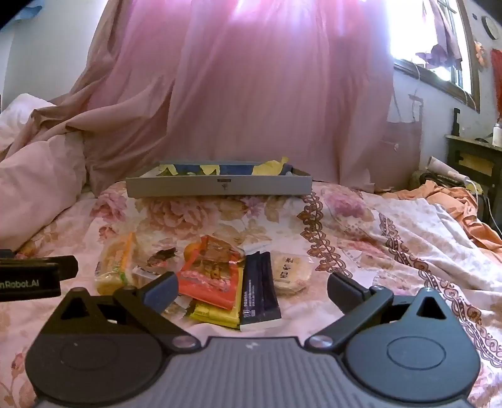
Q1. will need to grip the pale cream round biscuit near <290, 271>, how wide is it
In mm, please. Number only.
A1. 57

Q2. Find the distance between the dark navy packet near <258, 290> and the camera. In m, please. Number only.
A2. 0.268

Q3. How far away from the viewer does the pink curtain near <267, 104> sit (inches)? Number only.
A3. 24.6

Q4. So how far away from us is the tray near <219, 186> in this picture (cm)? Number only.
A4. 39.6

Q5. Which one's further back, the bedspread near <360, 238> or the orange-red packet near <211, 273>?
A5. bedspread

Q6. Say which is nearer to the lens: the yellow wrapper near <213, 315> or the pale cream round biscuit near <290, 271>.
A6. yellow wrapper

